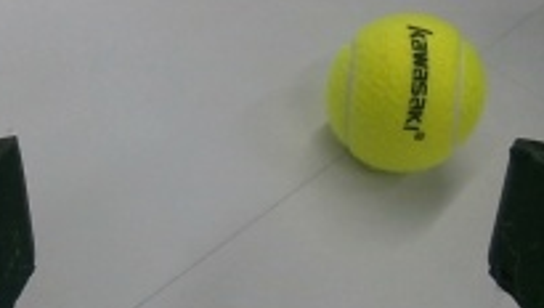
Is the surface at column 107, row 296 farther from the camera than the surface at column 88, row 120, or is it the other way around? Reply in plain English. the surface at column 88, row 120
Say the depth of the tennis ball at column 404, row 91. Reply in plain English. Approximately 229 mm.
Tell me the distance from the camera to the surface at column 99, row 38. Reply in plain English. Looks like 300 mm.
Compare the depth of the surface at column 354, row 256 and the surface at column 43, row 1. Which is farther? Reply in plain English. the surface at column 43, row 1
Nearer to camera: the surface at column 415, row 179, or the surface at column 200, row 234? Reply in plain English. The surface at column 200, row 234 is nearer the lens.
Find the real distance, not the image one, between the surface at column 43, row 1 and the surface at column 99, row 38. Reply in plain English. It comes to 44 mm.
